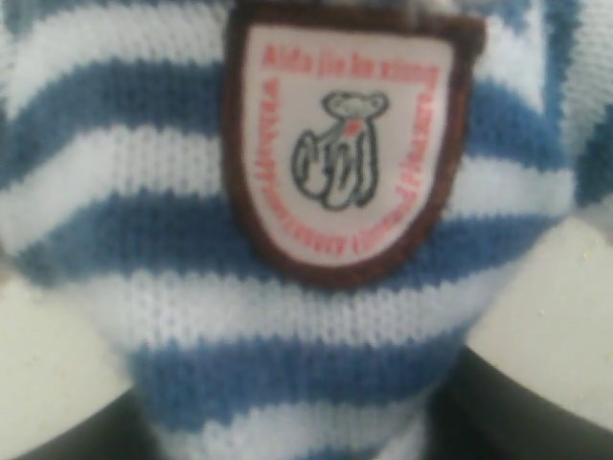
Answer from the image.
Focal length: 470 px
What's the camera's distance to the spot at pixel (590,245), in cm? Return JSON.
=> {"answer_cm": 19.9}
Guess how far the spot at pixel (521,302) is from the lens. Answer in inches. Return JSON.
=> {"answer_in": 8.2}
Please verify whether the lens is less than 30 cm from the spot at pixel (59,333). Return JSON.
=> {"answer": true}
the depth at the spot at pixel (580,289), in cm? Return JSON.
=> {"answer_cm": 20.5}
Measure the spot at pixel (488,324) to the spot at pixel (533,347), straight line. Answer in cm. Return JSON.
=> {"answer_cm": 2.3}
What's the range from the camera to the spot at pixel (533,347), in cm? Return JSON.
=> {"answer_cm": 21.3}
